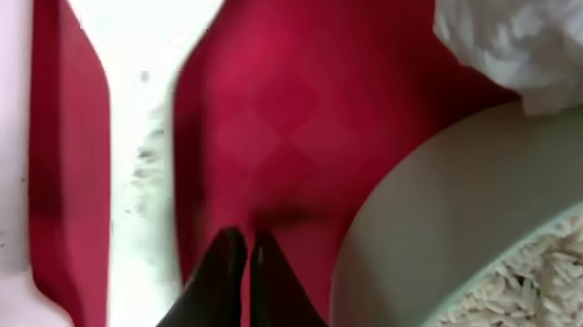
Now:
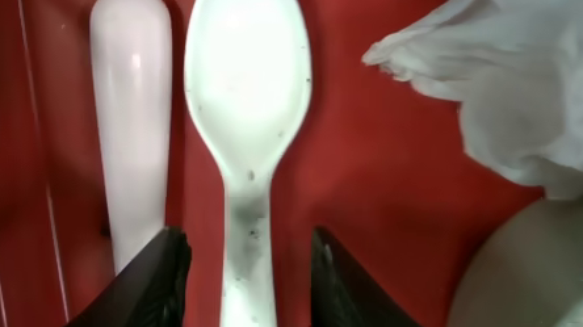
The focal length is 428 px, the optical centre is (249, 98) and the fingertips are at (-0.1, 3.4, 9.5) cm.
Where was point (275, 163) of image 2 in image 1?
[180, 61]
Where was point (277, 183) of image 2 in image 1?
[182, 91]
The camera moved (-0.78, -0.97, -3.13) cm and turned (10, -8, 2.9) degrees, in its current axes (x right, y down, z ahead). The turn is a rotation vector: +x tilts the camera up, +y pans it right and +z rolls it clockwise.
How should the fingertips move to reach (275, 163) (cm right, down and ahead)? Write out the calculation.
In image 1: (180, 61)
Lens distortion: small
Without the rotation = (180, 61) rotated by (-10, 8, -2.9) degrees = (241, 138)
Parallax in x = 241 - 275 = -34 px
Pixels from centre = 241 - 249 = -8 px
Depth = (focal length × move right - pixels from centre × move ahead) / parallax = (428 × (-0.78) - (-8) × (-3.13)) / (-34) = (-333.84 - 25.04) / (-34) = -358.88 / (-34) = 10.6 cm
Right of the camera = (x - centre x) × depth / focal length = (275 - 249) × 10.6 / 428 = 0.6 cm
Down from the camera = (y - centre y) × depth / focal length = (163 - 98) × 10.6 / 428 = 1.6 cm
Offset = (right, down, depth) - fingertips = (0.6, 1.6, 10.6) - (-0.1, 3.4, 9.5) = (0.7, -1.8, 1.1) cm
Would closing now pinch that exact spot? no
